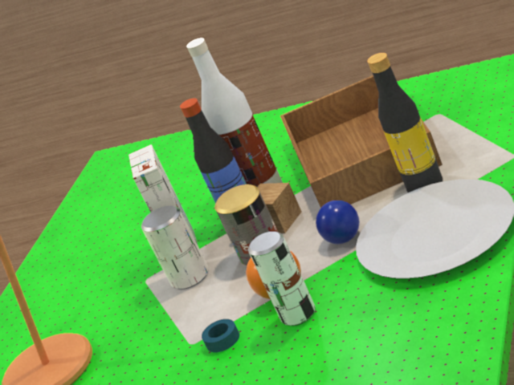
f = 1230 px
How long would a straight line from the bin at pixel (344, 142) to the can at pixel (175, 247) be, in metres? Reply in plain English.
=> Somewhere around 0.41 m.
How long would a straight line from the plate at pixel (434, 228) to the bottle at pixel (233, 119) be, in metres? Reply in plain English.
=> Somewhere around 0.39 m.
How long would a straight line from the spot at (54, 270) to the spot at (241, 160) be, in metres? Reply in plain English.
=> Somewhere around 0.41 m.
